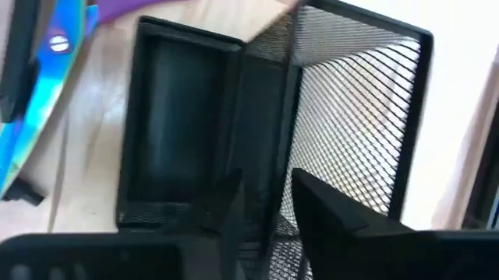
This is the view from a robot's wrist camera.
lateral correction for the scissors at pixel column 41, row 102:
left
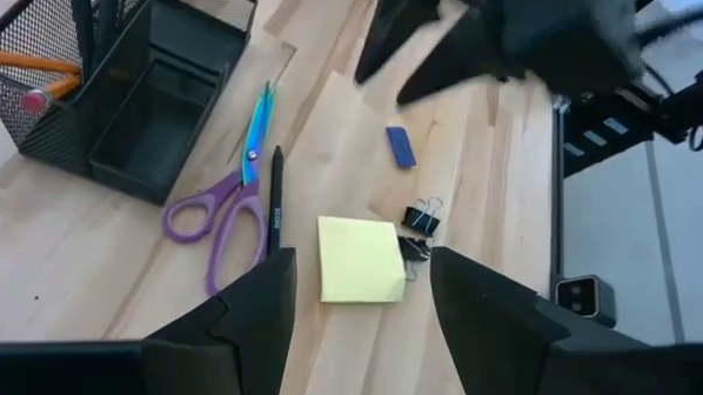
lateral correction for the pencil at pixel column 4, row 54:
left
